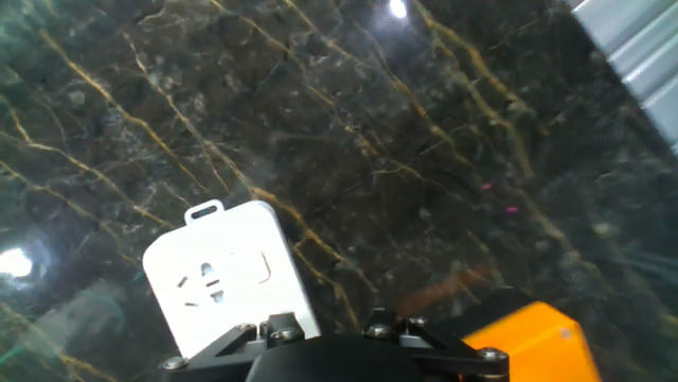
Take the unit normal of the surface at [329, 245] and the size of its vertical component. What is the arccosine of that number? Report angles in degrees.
0

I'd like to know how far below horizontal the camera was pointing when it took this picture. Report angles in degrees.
81

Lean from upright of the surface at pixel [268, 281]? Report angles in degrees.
85

